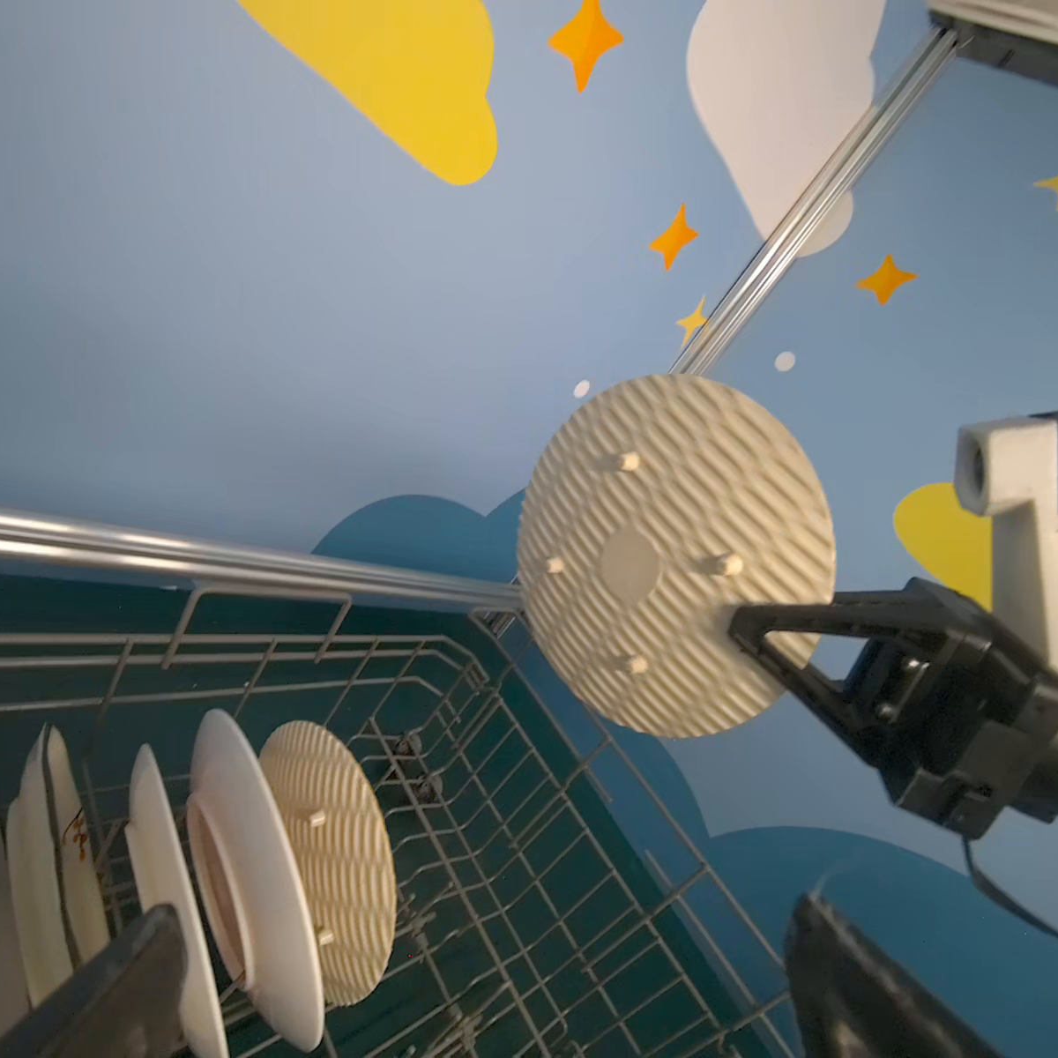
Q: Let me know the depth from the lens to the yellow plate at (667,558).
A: Roughly 28.6 cm from the viewpoint.
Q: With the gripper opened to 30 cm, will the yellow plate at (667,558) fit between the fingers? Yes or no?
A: yes
